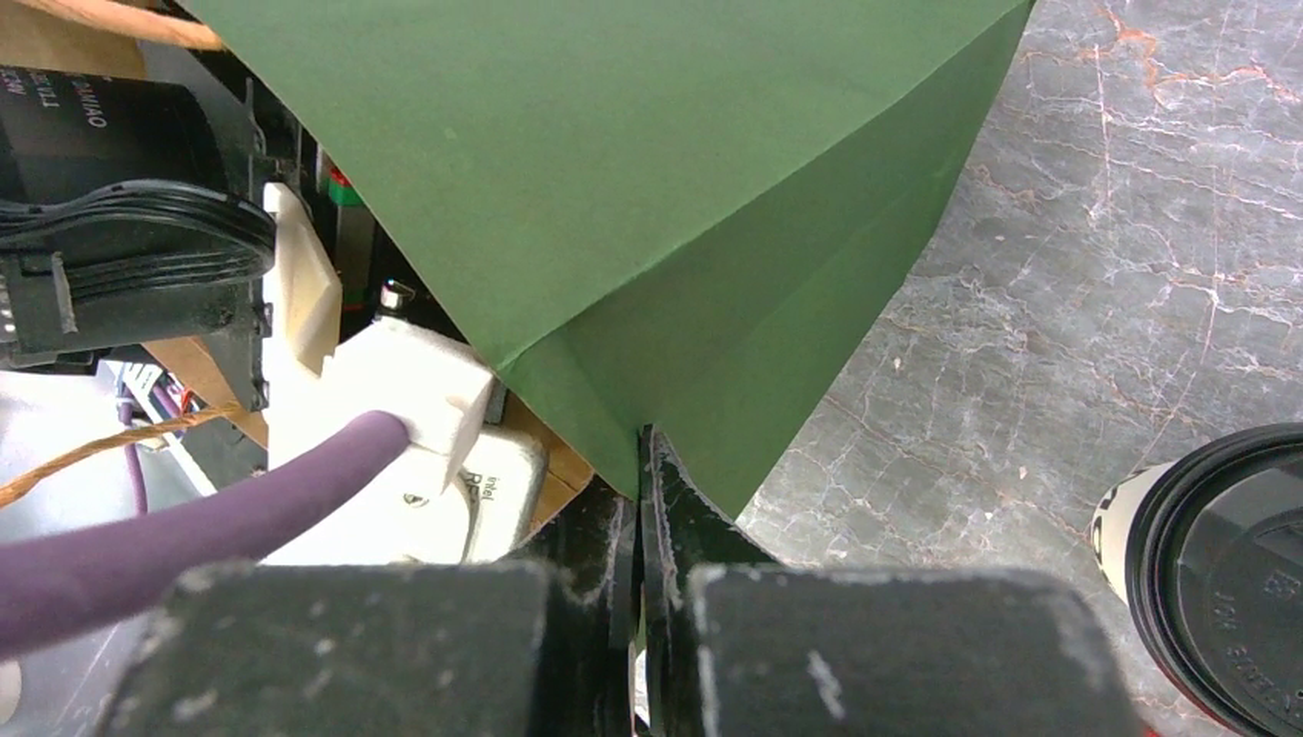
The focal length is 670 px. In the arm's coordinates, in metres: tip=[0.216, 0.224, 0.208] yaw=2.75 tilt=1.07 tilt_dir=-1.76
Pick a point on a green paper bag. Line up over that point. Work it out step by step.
Green paper bag: at (653, 175)
Going straight down, the gripper lands at: (641, 445)
Error right in the image ~ 0.013 m
Error up in the image ~ 0.051 m
Image right, in the arm's axes = (cos(yaw), sin(yaw)) = (cos(2.75), sin(2.75)) = (-0.924, 0.382)
Image up, in the arm's axes = (-sin(yaw), cos(yaw)) = (-0.382, -0.924)
Move = error right * image right + error up * image up = 0.013 * (-0.924, 0.382) + 0.051 * (-0.382, -0.924) = (-0.031, -0.042) m
Target = tip + move = (0.216, 0.224) + (-0.031, -0.042) = (0.185, 0.182) m
Distance to move = sqrt((-0.031)**2 + (-0.042)**2) = 0.052 m
Lined up already (within 0.02 m)? 0.052 >= 0.02, so no
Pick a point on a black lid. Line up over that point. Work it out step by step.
Black lid: at (1223, 561)
Going straight down, the gripper lands at: (641, 445)
Error right in the image ~ 0.134 m
Error up in the image ~ -0.030 m
Image right, in the arm's axes = (cos(yaw), sin(yaw)) = (cos(2.75), sin(2.75)) = (-0.924, 0.382)
Image up, in the arm's axes = (-sin(yaw), cos(yaw)) = (-0.382, -0.924)
Move = error right * image right + error up * image up = 0.134 * (-0.924, 0.382) + (-0.030) * (-0.382, -0.924) = (-0.112, 0.079) m
Target = tip + move = (0.216, 0.224) + (-0.112, 0.079) = (0.104, 0.303) m
Distance to move = sqrt((-0.112)**2 + 0.079**2) = 0.137 m
Lined up already (within 0.02 m)? 0.137 >= 0.02, so no
